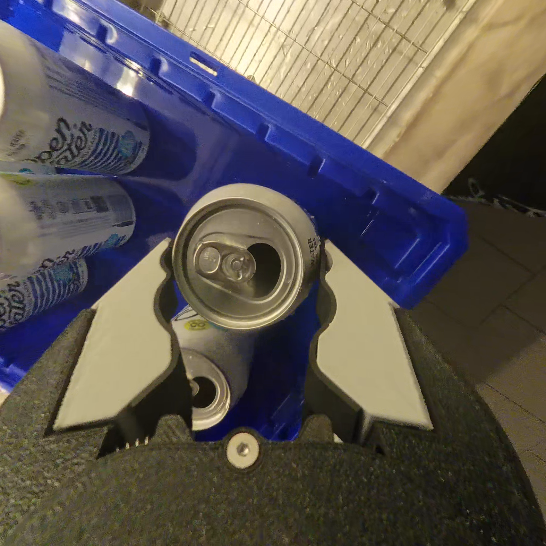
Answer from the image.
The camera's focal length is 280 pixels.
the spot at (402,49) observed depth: 16.5 inches.
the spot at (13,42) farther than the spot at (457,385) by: 1.9 inches.
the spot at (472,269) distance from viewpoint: 46.4 inches.
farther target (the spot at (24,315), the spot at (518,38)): The spot at (518,38).
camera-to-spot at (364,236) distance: 9.2 inches.
